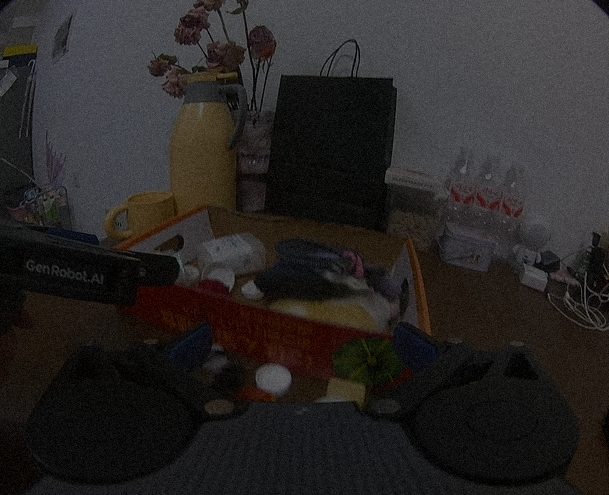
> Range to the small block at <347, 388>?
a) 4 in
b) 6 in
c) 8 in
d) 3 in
c) 8 in
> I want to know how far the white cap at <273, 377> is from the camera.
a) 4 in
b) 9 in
b) 9 in
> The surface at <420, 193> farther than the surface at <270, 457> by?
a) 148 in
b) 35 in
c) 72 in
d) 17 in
d) 17 in
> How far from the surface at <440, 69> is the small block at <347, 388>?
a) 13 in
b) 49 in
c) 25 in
c) 25 in
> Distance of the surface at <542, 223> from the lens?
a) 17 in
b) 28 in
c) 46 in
a) 17 in
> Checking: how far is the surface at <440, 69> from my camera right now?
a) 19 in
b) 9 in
a) 19 in
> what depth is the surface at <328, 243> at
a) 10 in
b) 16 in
b) 16 in
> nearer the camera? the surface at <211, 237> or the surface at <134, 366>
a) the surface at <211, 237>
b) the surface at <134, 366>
b) the surface at <134, 366>
